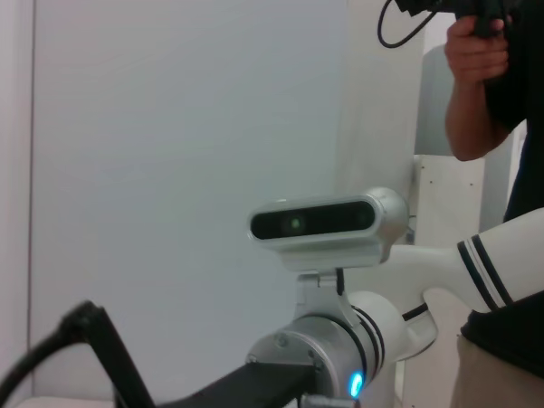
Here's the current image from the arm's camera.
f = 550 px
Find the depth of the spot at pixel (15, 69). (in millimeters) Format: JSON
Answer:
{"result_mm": 643}
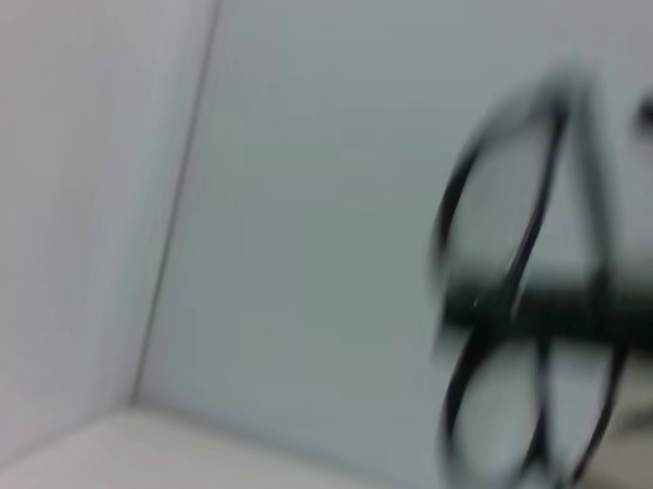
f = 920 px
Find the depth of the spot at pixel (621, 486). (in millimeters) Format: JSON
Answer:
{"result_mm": 1606}
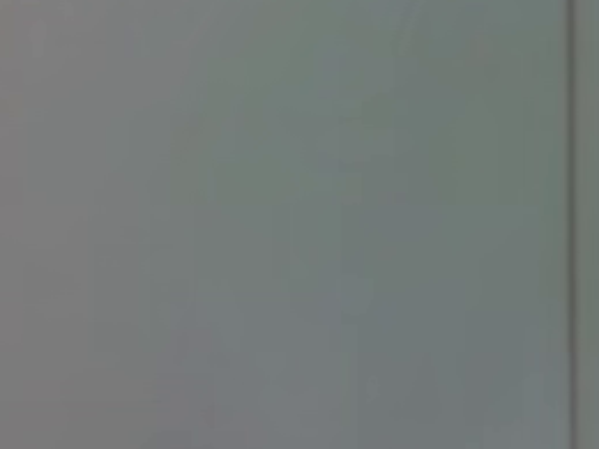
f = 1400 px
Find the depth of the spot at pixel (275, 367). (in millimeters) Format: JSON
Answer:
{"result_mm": 396}
